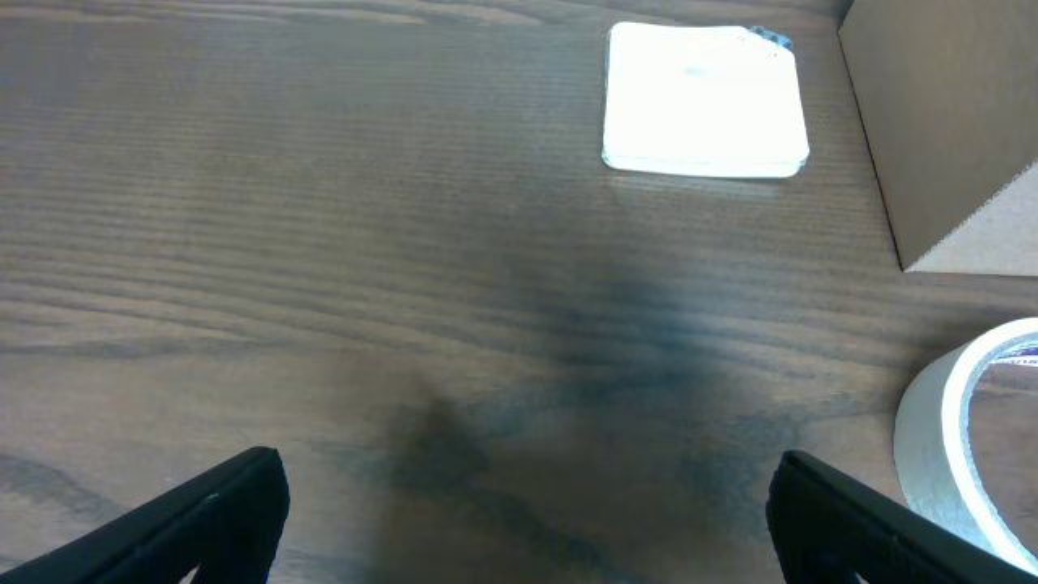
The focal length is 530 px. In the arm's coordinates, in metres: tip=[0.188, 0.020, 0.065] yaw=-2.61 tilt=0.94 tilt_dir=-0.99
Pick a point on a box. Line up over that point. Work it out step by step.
Box: pixel (943, 54)
Where the gripper would land: (533, 517)
Error right in the picture ≈ 0.142 m
Error up in the picture ≈ 0.144 m
Picture right, in the arm's axes = (cos(yaw), sin(yaw)) = (cos(-2.61), sin(-2.61)) = (-0.862, -0.507)
Picture up, in the arm's axes = (-sin(yaw), cos(yaw)) = (0.507, -0.862)
Move = error right * picture right + error up * picture up = 0.142 * (-0.862, -0.507) + 0.144 * (0.507, -0.862) = (-0.049, -0.196) m
New position = tip + move = (0.188, 0.020) + (-0.049, -0.196) = (0.139, -0.176) m
Length of the move = sqrt((-0.049)^2 + (-0.196)^2) = 0.202 m
Already lined up (within 0.02 m)? 0.202 >= 0.02, so no
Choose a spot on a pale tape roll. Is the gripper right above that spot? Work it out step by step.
Pale tape roll: pixel (938, 477)
Where the gripper would land: (533, 517)
Error right in the picture ≈ 0.112 m
Error up in the picture ≈ 0.009 m
Picture right, in the arm's axes = (cos(yaw), sin(yaw)) = (cos(-2.61), sin(-2.61)) = (-0.862, -0.507)
Picture up, in the arm's axes = (-sin(yaw), cos(yaw)) = (0.507, -0.862)
Move = error right * picture right + error up * picture up = 0.112 * (-0.862, -0.507) + 0.009 * (0.507, -0.862) = (-0.092, -0.065) m
New position = tip + move = (0.188, 0.020) + (-0.092, -0.065) = (0.096, -0.045) m
Length of the move = sqrt((-0.092)^2 + (-0.065)^2) = 0.113 m
Lined up (within 0.02 m)? 0.113 >= 0.02, so no
